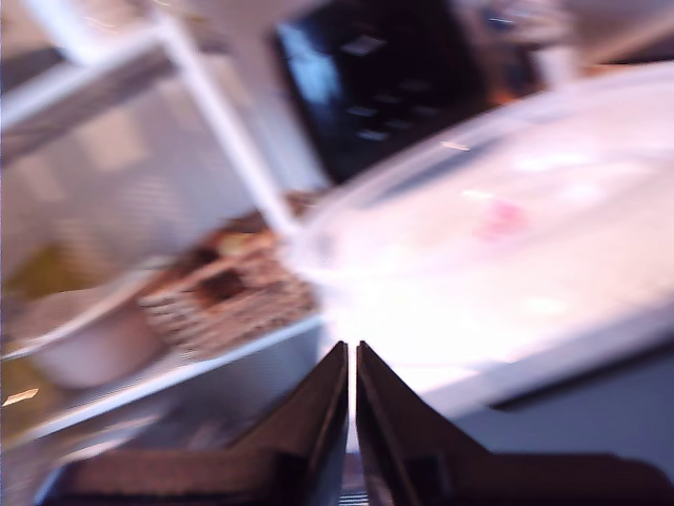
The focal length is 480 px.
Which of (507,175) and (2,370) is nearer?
(507,175)

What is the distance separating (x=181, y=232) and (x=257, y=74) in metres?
0.317

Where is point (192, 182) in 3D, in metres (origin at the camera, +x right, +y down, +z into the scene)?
(-0.271, -0.127, 0.862)

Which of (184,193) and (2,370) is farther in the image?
(184,193)

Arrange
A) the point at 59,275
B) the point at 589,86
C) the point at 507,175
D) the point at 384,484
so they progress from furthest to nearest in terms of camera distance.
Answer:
the point at 59,275
the point at 589,86
the point at 507,175
the point at 384,484

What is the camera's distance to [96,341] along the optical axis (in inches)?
27.47

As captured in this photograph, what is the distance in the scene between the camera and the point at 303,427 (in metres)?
0.086

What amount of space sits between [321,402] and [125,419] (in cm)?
80.9

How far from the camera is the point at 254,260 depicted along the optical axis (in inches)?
23.33

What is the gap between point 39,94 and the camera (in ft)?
2.073

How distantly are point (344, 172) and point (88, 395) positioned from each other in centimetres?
54.7

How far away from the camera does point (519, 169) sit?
1.310 feet

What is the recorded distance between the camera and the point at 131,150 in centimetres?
83.8

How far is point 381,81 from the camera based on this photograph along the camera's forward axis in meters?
0.540

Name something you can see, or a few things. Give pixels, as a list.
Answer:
- lid [506,242]

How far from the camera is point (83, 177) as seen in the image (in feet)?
2.797

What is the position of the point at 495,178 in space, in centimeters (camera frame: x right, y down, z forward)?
(12.9, -6.3, 40.5)

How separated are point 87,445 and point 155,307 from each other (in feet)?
0.981
